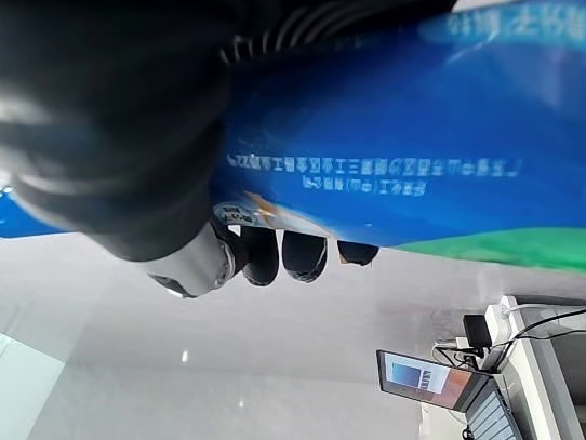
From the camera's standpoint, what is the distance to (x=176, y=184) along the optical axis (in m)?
0.065

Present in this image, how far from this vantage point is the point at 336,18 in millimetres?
68

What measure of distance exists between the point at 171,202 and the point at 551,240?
7.4 centimetres

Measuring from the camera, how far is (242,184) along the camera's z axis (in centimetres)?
8.5

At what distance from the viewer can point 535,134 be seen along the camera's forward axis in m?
0.059

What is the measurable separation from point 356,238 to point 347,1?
50 mm

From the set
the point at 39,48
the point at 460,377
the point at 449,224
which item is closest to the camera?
the point at 39,48

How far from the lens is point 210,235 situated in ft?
0.281

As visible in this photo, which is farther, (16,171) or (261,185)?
(261,185)

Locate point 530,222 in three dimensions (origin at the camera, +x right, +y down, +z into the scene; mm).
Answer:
(44, 1, 65)

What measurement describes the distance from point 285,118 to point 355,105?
1.5cm

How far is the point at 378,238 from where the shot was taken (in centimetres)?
8.2

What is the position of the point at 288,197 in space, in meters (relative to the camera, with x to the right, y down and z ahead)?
(-0.001, -0.005, 0.082)

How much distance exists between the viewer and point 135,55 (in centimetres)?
5.2

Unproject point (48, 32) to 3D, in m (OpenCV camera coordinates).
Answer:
(-0.032, -0.025, 0.045)

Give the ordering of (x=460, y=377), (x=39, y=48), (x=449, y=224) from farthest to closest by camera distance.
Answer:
(x=460, y=377) → (x=449, y=224) → (x=39, y=48)

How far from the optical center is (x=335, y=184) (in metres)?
0.073

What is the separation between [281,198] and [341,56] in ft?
0.106

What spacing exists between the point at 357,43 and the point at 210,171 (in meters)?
0.038

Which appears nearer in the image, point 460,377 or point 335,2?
point 335,2

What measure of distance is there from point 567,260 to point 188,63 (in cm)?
8.2

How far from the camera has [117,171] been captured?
5.8 centimetres
